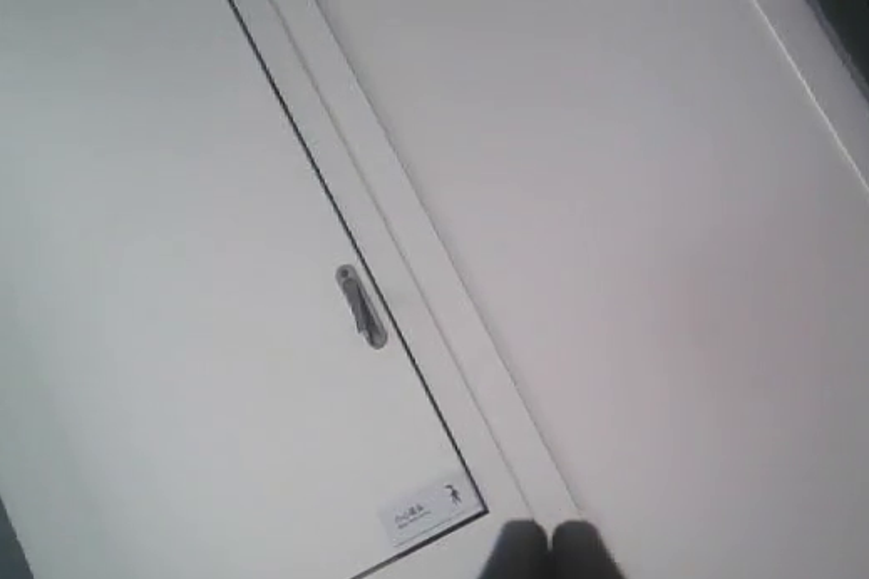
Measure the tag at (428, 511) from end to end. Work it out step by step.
Physical span ≈ 10.0 cm
Edge pixels: (388, 531), (473, 489)
Span in the image = √((473 − 388)² + (531 − 489)²) = 95 px
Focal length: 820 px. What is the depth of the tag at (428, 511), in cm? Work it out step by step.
Depth = focal length × physical span / span in the image = 820 × 10.0 / 95 = 86.3 cm
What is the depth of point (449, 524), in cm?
86.9
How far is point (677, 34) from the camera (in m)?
0.929
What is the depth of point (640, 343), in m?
0.883
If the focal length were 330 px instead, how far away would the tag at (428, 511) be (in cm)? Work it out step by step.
Depth = focal length × physical span / span in the image = 330 × 10.0 / 95 = 34.7 cm
